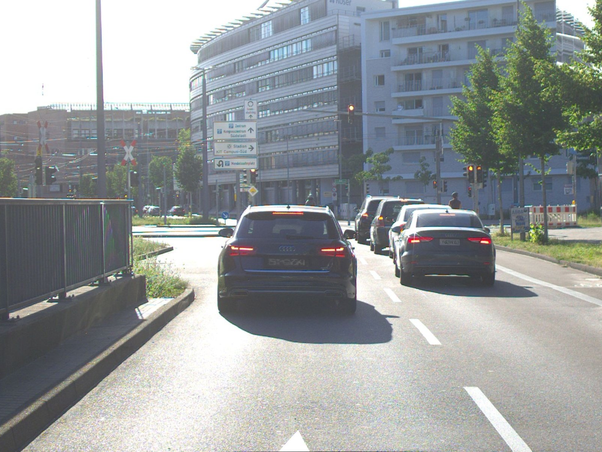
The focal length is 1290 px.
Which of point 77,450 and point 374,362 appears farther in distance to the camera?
point 374,362

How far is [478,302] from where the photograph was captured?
64.9ft

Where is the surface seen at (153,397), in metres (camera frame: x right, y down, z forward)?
(-1.16, 1.34, 10.15)

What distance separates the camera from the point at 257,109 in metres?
57.9

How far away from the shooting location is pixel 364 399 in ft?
33.2

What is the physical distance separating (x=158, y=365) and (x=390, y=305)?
7.73 meters

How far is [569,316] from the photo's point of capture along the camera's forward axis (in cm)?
1745

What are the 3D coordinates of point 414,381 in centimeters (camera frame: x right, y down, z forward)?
(97, 132, 1105)

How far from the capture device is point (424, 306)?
62.8ft

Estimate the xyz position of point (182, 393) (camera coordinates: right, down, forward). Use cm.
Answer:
(-94, 131, 1024)

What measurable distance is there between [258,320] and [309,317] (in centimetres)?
76

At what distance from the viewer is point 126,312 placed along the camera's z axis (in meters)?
15.5

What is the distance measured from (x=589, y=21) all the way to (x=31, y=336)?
22488 mm

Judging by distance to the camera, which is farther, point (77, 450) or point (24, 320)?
point (24, 320)

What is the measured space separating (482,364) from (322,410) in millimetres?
3178

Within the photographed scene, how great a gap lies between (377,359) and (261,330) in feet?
9.34

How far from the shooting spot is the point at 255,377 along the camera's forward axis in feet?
36.6

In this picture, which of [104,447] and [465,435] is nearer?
[104,447]

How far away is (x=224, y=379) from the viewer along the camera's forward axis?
1108cm

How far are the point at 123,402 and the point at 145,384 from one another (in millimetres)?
821

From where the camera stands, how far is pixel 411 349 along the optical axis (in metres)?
13.4

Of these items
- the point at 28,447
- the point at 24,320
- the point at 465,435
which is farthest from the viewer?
the point at 24,320

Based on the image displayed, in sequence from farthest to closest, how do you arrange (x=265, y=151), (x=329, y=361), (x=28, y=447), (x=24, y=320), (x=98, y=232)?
1. (x=265, y=151)
2. (x=98, y=232)
3. (x=329, y=361)
4. (x=24, y=320)
5. (x=28, y=447)
